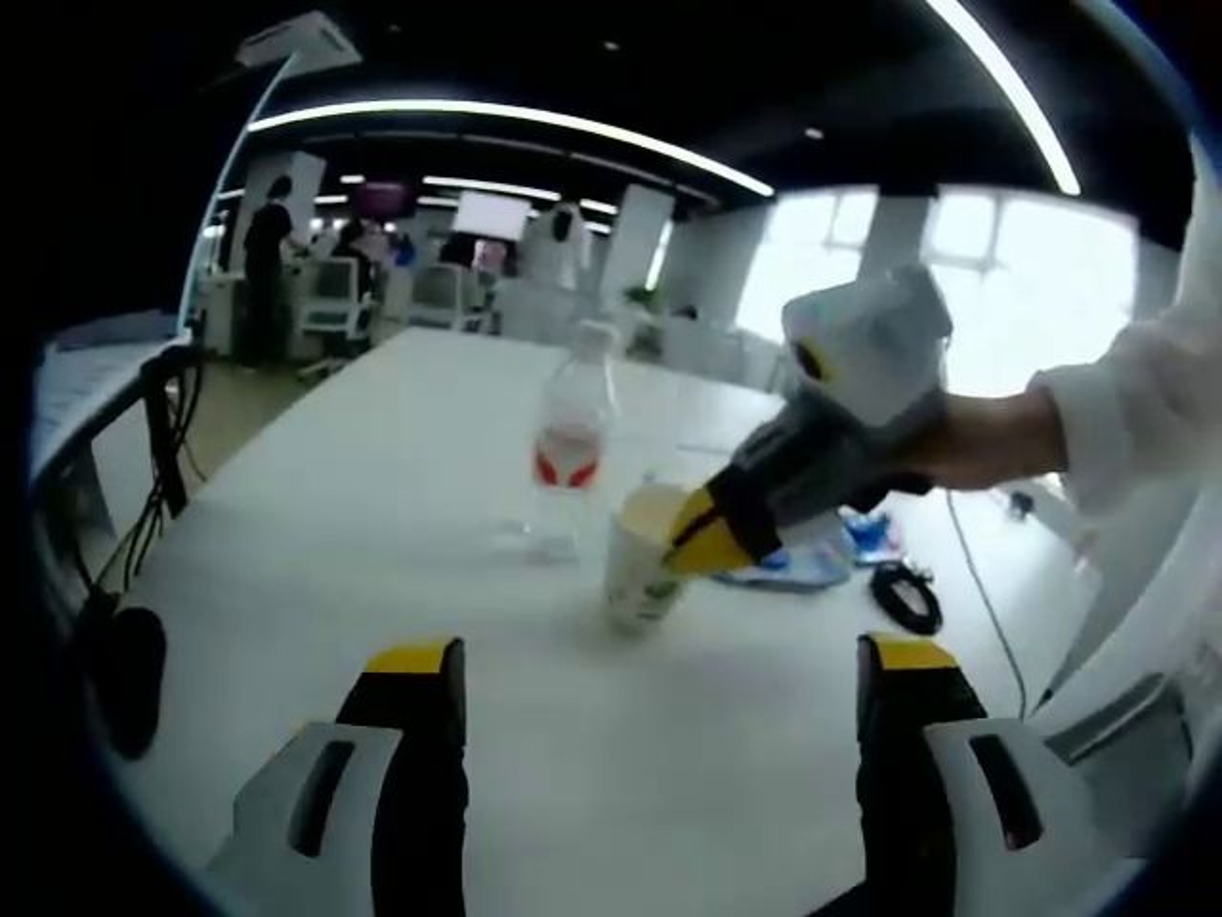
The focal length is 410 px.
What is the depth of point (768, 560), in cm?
37.0
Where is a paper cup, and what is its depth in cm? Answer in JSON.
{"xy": [642, 591], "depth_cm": 23.6}
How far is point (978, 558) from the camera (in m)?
0.558
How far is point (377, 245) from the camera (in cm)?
240.7
